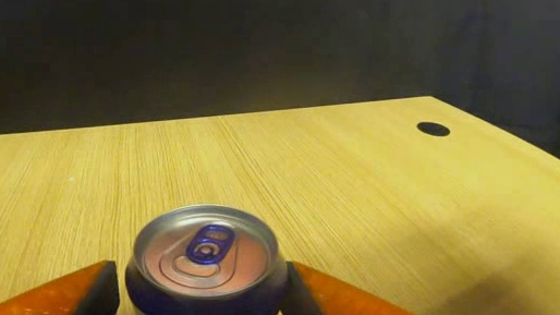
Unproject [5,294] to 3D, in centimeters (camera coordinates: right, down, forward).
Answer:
(-19.6, 12.9, 18.6)

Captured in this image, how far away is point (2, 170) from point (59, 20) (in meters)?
0.23

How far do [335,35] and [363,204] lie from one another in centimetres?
30.5

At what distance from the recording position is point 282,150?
1.448 ft

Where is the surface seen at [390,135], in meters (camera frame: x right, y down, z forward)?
(0.167, -0.033, 0.505)

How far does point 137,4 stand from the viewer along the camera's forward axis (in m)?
0.36

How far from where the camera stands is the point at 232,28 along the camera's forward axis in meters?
0.44

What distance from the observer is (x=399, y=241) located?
0.30m

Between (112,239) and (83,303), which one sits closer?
(83,303)

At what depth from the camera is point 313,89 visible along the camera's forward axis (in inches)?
22.03

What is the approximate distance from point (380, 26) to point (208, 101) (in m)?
0.32

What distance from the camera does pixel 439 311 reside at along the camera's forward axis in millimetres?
229

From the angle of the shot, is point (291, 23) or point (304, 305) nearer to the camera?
point (304, 305)

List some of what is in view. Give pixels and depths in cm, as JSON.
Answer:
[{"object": "wooden desktop", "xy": [394, 203], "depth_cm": 35.7}, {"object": "pop can", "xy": [207, 295], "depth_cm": 10.4}]

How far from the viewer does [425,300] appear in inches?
9.48

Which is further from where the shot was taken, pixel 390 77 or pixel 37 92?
pixel 390 77

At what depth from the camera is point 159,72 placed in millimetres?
439

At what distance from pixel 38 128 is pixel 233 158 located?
0.29 metres
